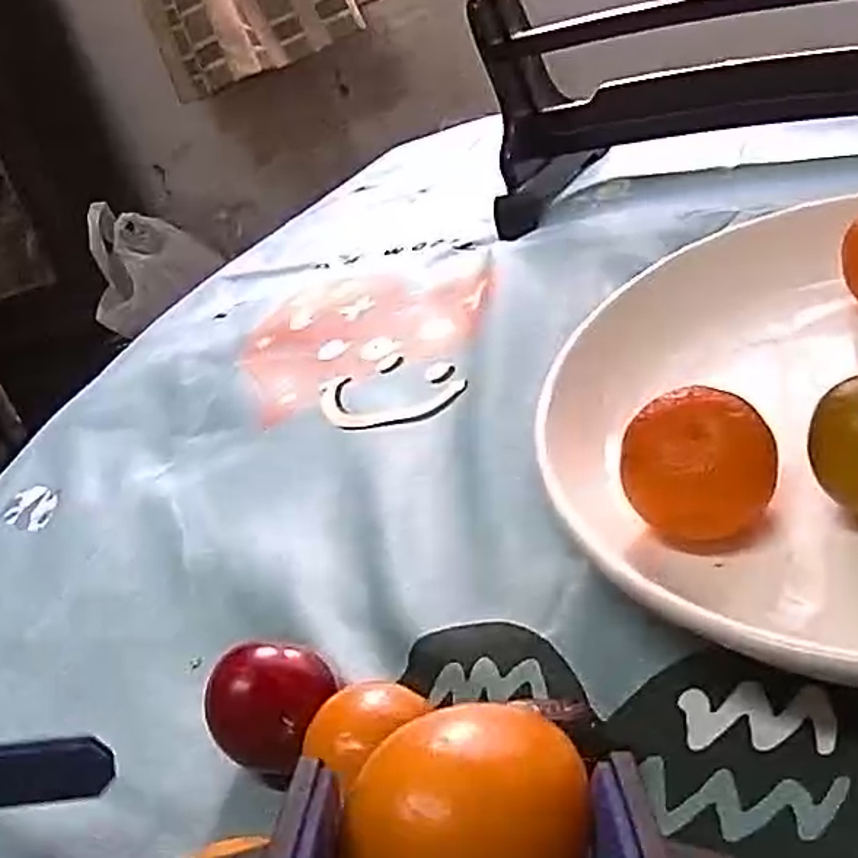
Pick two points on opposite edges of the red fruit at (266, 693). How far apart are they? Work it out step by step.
Real size ≈ 3.6 cm
Opposite edges: (231, 756), (293, 646)
Size in the image = sqrt((293 - 231)^2 + (756 - 646)^2) = 126 px
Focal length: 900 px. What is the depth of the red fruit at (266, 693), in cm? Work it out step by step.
Depth = focal length * real size / size in the image = 900 * 3.6 / 126 = 25.7 cm
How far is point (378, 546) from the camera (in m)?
0.318
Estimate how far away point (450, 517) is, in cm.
31.8
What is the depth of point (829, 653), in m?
0.172
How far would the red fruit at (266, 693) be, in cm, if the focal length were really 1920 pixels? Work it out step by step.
Depth = focal length * real size / size in the image = 1920 * 3.6 / 126 = 54.9 cm
